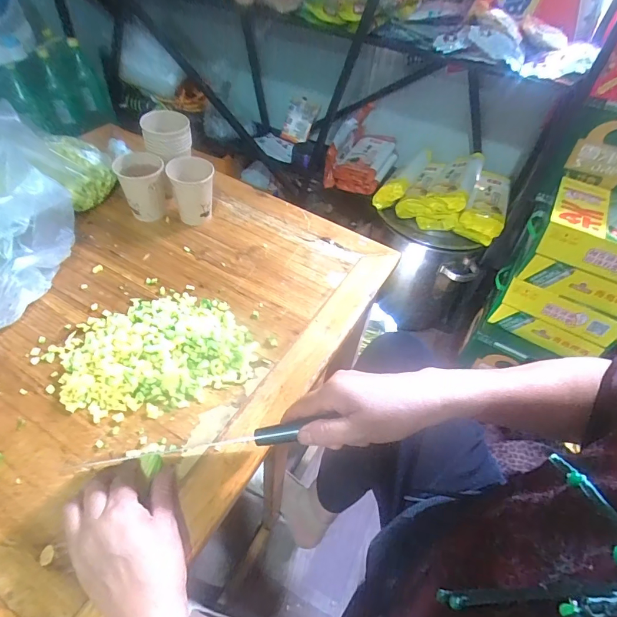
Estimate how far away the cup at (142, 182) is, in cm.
66.1
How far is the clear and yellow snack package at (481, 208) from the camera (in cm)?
120.0
